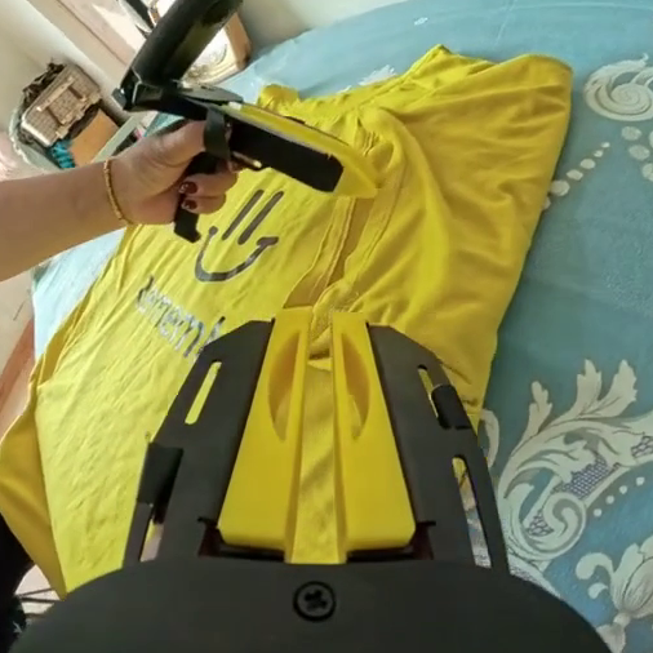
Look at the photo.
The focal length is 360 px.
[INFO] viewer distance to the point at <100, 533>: 295 millimetres
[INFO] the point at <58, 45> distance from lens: 1688 millimetres
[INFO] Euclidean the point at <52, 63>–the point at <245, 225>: 3100 millimetres
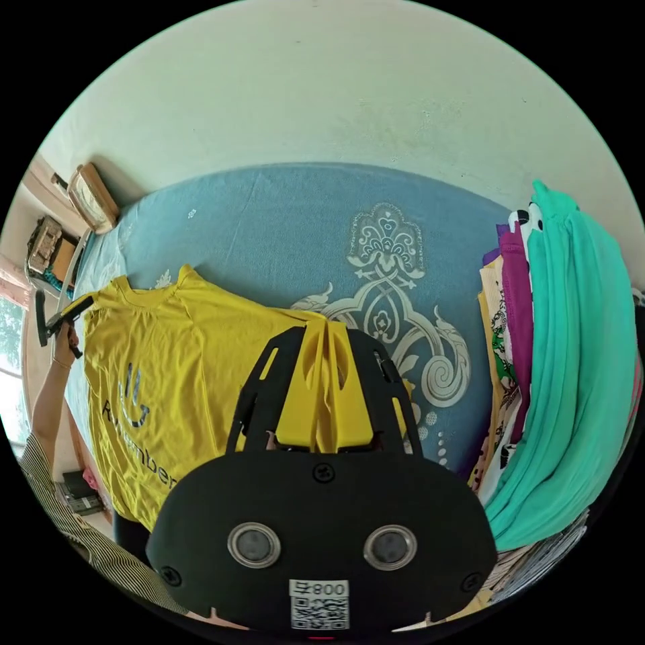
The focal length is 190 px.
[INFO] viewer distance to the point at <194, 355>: 260 millimetres
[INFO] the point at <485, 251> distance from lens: 238 millimetres
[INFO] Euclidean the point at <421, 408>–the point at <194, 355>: 345 millimetres
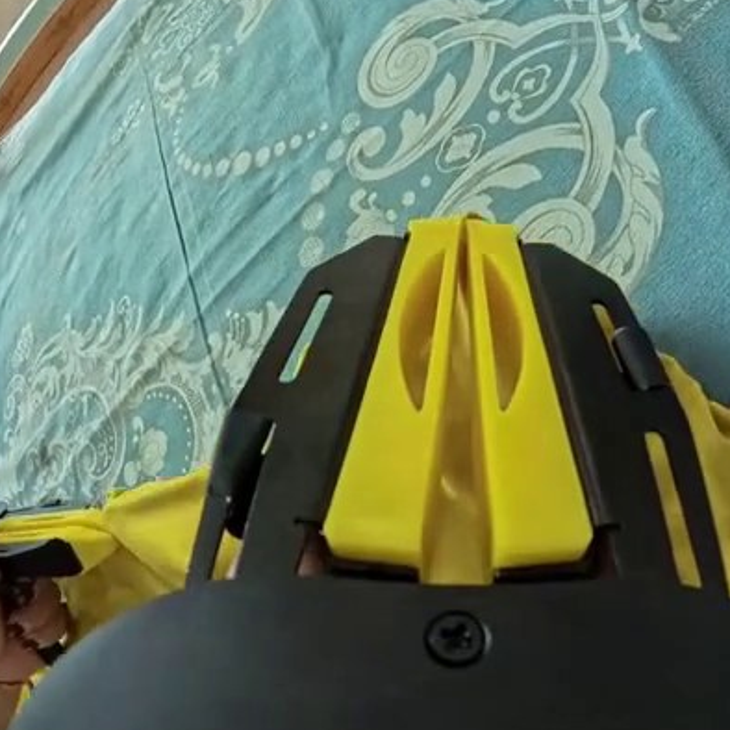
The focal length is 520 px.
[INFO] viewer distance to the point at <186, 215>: 457 millimetres
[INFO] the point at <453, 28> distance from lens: 321 millimetres
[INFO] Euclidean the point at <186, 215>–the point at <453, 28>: 289 millimetres
